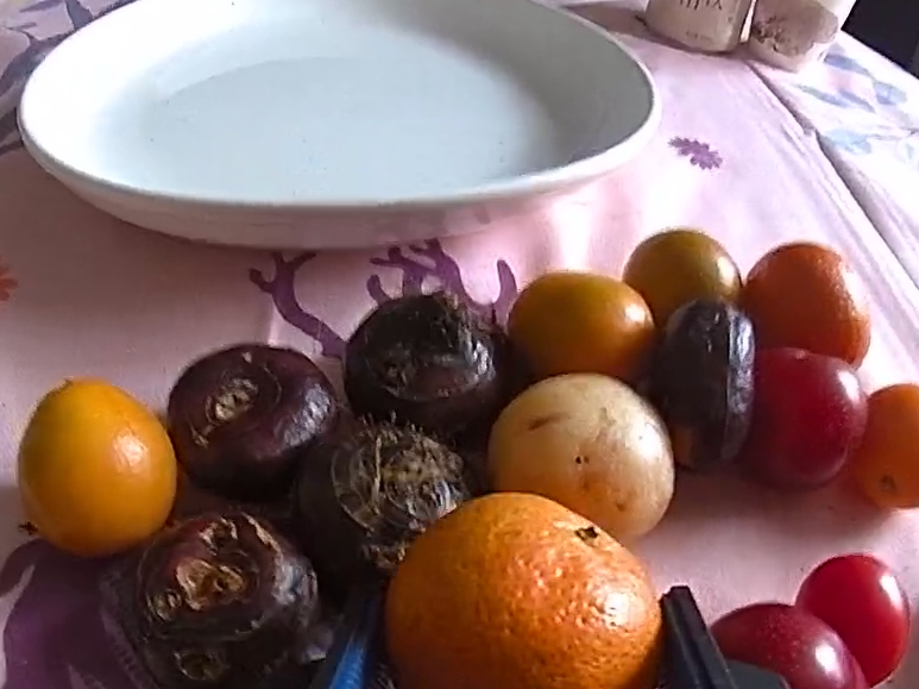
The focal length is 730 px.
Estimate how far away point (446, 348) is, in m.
0.17
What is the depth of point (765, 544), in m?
0.18
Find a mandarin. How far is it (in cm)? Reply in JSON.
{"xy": [523, 624], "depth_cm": 10.3}
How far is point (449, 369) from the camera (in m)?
0.17
